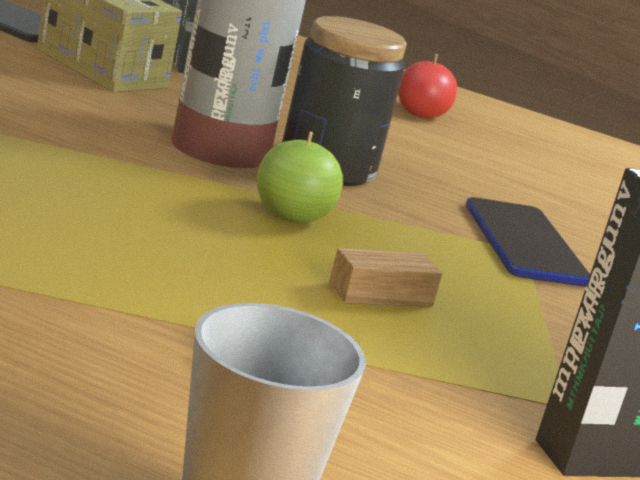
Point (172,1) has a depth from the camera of 1434 mm.
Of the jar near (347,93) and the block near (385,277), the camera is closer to the block.
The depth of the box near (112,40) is 1246 mm.
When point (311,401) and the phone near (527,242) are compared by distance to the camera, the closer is point (311,401).
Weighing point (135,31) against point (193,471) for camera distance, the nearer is point (193,471).
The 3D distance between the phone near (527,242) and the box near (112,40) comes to 429 mm.
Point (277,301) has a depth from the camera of 922 mm.
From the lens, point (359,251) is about 960 mm away.
